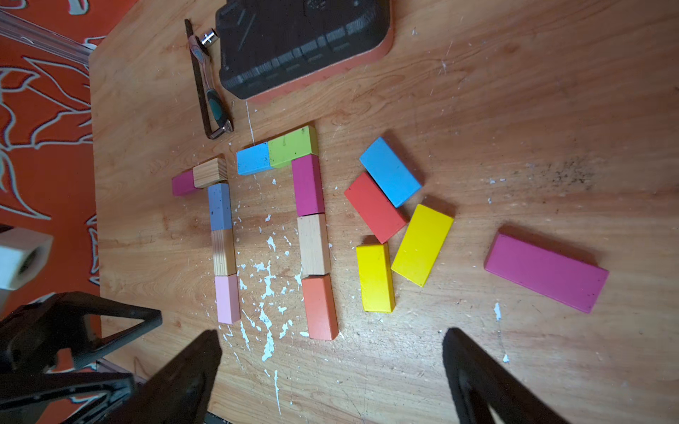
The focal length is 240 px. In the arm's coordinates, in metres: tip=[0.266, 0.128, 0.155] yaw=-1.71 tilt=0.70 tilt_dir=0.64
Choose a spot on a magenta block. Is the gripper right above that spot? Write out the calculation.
Magenta block: pixel (307, 185)
Going straight down, the gripper lands at: (409, 272)
Offset right in the picture ≈ -0.108 m
Offset up in the picture ≈ 0.075 m
Picture right, in the arm's axes = (cos(yaw), sin(yaw)) = (cos(-1.71), sin(-1.71)) = (-0.139, -0.990)
Picture up, in the arm's axes = (-sin(yaw), cos(yaw)) = (0.990, -0.139)
Move = offset right × picture right + offset up × picture up = -0.108 × (-0.139, -0.990) + 0.075 × (0.990, -0.139) = (0.089, 0.096) m
New position = tip + move = (0.266, 0.128) + (0.089, 0.096) = (0.355, 0.224) m
Distance to move = √(0.089² + 0.096²) = 0.131 m
Lined up (within 0.02 m)? 0.131 ≥ 0.02, so no
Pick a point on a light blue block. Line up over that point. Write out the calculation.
Light blue block: pixel (253, 158)
Going straight down, the gripper lands at: (409, 272)
Offset right in the picture ≈ -0.192 m
Offset up in the picture ≈ 0.109 m
Picture right, in the arm's axes = (cos(yaw), sin(yaw)) = (cos(-1.71), sin(-1.71)) = (-0.139, -0.990)
Picture up, in the arm's axes = (-sin(yaw), cos(yaw)) = (0.990, -0.139)
Move = offset right × picture right + offset up × picture up = -0.192 × (-0.139, -0.990) + 0.109 × (0.990, -0.139) = (0.135, 0.175) m
New position = tip + move = (0.266, 0.128) + (0.135, 0.175) = (0.401, 0.303) m
Distance to move = √(0.135² + 0.175²) = 0.221 m
Lined up already (within 0.02 m)? 0.221 ≥ 0.02, so no
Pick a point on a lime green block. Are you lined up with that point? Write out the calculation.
Lime green block: pixel (294, 145)
Going straight down, the gripper lands at: (409, 272)
Offset right in the picture ≈ -0.127 m
Offset up in the picture ≈ 0.118 m
Picture right, in the arm's axes = (cos(yaw), sin(yaw)) = (cos(-1.71), sin(-1.71)) = (-0.139, -0.990)
Picture up, in the arm's axes = (-sin(yaw), cos(yaw)) = (0.990, -0.139)
Move = offset right × picture right + offset up × picture up = -0.127 × (-0.139, -0.990) + 0.118 × (0.990, -0.139) = (0.134, 0.109) m
New position = tip + move = (0.266, 0.128) + (0.134, 0.109) = (0.400, 0.237) m
Distance to move = √(0.134² + 0.109²) = 0.173 m
Lined up (within 0.02 m)? 0.173 ≥ 0.02, so no
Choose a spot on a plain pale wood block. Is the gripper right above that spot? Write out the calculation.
Plain pale wood block: pixel (313, 244)
Going straight down, the gripper lands at: (409, 272)
Offset right in the picture ≈ -0.101 m
Offset up in the picture ≈ 0.015 m
Picture right, in the arm's axes = (cos(yaw), sin(yaw)) = (cos(-1.71), sin(-1.71)) = (-0.139, -0.990)
Picture up, in the arm's axes = (-sin(yaw), cos(yaw)) = (0.990, -0.139)
Move = offset right × picture right + offset up × picture up = -0.101 × (-0.139, -0.990) + 0.015 × (0.990, -0.139) = (0.029, 0.098) m
New position = tip + move = (0.266, 0.128) + (0.029, 0.098) = (0.295, 0.226) m
Distance to move = √(0.029² + 0.098²) = 0.102 m
Lined up (within 0.02 m)? 0.102 ≥ 0.02, so no
